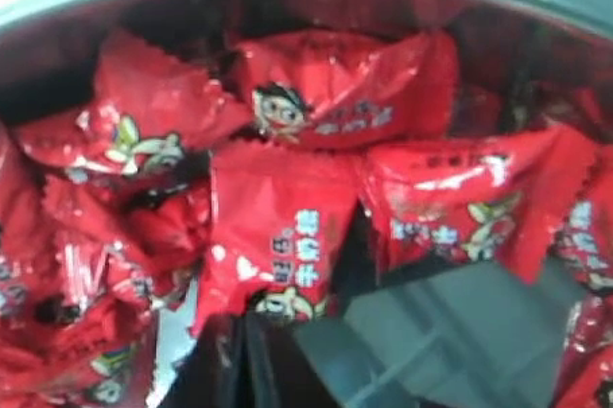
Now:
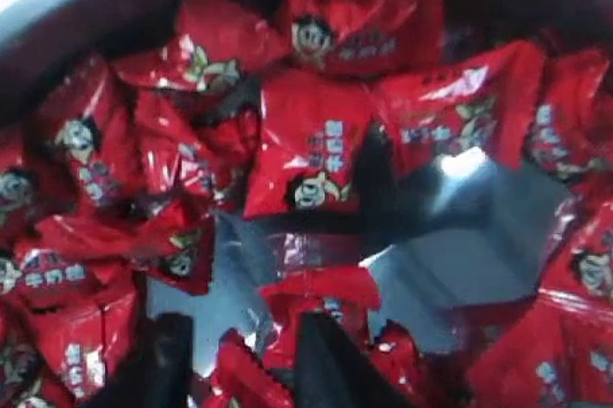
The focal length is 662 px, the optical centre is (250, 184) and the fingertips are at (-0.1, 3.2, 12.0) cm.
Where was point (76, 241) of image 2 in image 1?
out of view
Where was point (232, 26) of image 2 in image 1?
[170, 91]
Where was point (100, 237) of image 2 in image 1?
[0, 362]
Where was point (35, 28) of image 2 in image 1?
out of view
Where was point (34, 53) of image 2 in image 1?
out of view
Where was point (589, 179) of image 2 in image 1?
out of view
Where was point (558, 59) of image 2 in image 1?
[607, 148]
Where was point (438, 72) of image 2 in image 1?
[447, 152]
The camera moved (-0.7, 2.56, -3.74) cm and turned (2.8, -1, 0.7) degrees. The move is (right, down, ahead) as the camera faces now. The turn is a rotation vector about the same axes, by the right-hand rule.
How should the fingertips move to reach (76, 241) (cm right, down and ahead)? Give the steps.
In image 1: out of view, so can't triangulate
Estimated depth ≈ 15.5 cm
Right of the camera = (x − centre x) × depth ÷ focal length = (76 − 250) × 15.5 ÷ 662 = -4.1 cm
Down from the camera = (y − centre y) × depth ÷ focal length = (241 − 184) × 15.5 ÷ 662 = 1.3 cm
From the fingertips = (right, down, depth) − fingertips = (-4.1, 1.3, 15.5) − (-0.1, 3.2, 12.0) = (-4.0, -1.9, 3.5) cm
Between the fingers? no
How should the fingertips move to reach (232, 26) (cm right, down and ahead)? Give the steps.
In image 1: (170, 91)
Lens distortion: small
Corrected for the turn = (170, 91) rotated by (-2.8, 1, -0.7) degrees = (181, 125)
Disparity in y = 125 − 26 = 99 px
Pixels from centre = 125 − 184 = -59 px
Depth = (focal length × move down − pixels from centre × move ahead) ÷ disparity = (662 × 2.56 − (-59) × (-3.74)) ÷ 99 = (1694.72 − 220.66) ÷ 99 = 1474.06 ÷ 99 = 14.9 cm
Right of the camera = (x − centre x) × depth ÷ focal length = (232 − 250) × 14.9 ÷ 662 = -0.4 cm
Down from the camera = (y − centre y) × depth ÷ focal length = (26 − 184) × 14.9 ÷ 662 = -3.6 cm
From the fingertips = (right, down, depth) − fingertips = (-0.4, -3.6, 14.9) − (-0.1, 3.2, 12.0) = (-0.3, -6.8, 2.9) cm
Between the fingers? no
